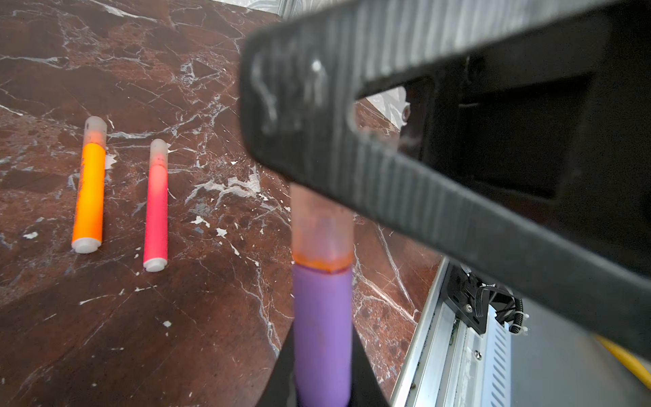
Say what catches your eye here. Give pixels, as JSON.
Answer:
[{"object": "purple pen", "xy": [322, 317]}, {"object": "translucent cap", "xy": [322, 226]}]

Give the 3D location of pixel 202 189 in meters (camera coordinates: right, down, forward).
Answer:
(-0.133, -0.013, 0.249)

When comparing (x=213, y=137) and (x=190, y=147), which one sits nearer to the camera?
(x=190, y=147)

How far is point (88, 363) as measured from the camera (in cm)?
14.5

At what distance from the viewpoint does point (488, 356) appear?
28.9 centimetres

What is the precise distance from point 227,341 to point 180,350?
3.2 centimetres

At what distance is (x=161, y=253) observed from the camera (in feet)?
0.611

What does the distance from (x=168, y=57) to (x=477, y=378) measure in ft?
1.896

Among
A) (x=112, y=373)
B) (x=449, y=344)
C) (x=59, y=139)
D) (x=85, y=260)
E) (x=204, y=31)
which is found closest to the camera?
(x=112, y=373)

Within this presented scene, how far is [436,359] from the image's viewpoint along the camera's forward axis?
0.258m

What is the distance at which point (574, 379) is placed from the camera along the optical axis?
341mm

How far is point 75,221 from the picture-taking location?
0.174 m

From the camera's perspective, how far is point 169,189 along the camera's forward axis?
9.15 inches

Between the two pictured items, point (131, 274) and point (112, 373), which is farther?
point (131, 274)

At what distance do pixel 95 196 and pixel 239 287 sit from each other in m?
0.136

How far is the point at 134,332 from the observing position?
162mm

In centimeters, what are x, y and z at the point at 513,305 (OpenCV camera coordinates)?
(30.7, 15.7, 37.1)

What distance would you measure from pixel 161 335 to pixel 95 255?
0.257ft
